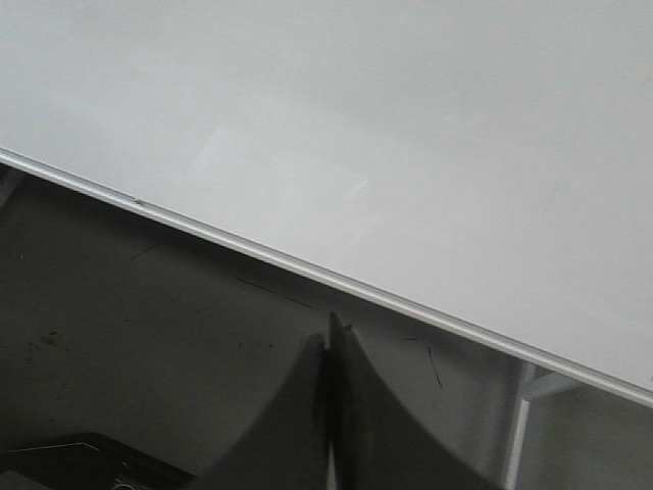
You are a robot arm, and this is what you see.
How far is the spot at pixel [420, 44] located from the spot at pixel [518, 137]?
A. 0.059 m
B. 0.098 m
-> B
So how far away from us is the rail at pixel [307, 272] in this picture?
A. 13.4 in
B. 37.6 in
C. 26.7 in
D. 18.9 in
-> D
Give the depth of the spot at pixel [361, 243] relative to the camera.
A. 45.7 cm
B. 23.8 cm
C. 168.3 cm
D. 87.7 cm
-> A
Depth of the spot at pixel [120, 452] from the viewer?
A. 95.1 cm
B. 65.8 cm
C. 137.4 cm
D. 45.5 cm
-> A
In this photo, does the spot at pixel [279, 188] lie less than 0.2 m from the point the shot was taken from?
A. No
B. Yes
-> A
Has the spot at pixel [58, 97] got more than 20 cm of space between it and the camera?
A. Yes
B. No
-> A
